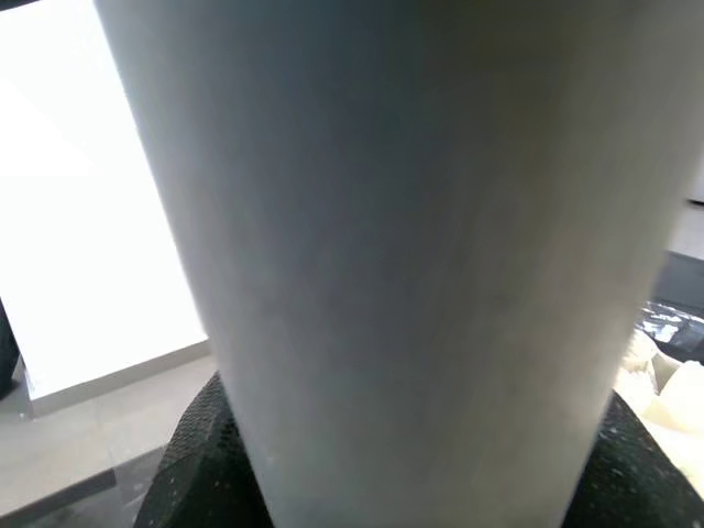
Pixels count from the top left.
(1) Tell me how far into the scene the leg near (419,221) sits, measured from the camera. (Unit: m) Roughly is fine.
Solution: 0.05
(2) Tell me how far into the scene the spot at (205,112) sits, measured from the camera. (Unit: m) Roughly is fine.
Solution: 0.04
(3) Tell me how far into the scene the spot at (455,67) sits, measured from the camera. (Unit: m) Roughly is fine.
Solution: 0.04
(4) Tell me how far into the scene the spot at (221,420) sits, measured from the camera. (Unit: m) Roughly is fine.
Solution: 0.07
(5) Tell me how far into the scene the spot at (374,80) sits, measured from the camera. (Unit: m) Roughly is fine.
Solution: 0.04
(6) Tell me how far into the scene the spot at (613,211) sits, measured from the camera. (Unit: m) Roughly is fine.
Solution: 0.05
